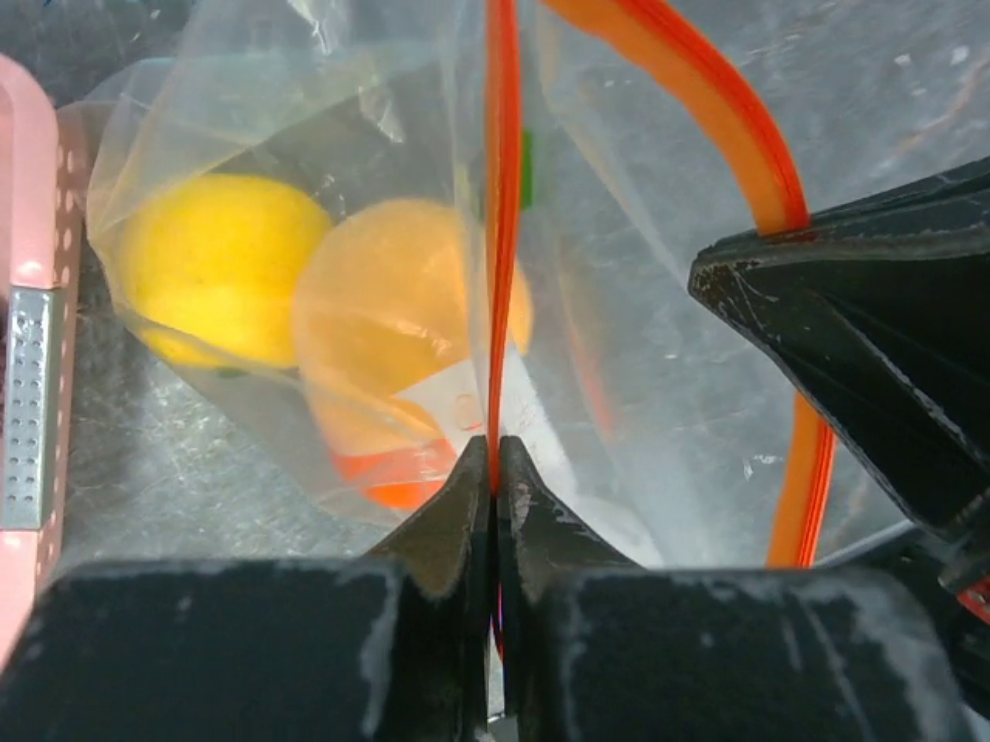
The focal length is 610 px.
With the gripper opened to 0.1 m, will the yellow fruit near (214, 254) fit between the fingers? (Y/N)
Y

For this image, determine the depth of the pink basket. In m, please.
about 0.174 m

How far are the pink basket near (42, 169) and the yellow fruit near (214, 254) from each other, in m?
about 0.069 m

